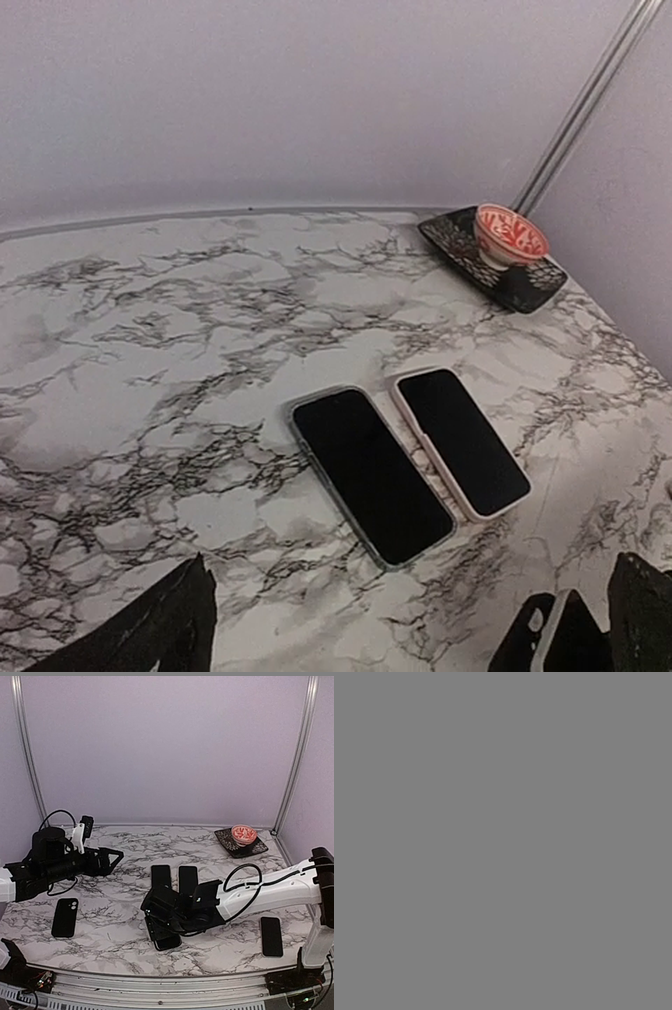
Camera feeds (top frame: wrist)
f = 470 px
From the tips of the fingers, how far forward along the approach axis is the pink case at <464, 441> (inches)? 10.7
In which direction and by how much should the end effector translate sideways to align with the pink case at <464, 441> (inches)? 1.9 right
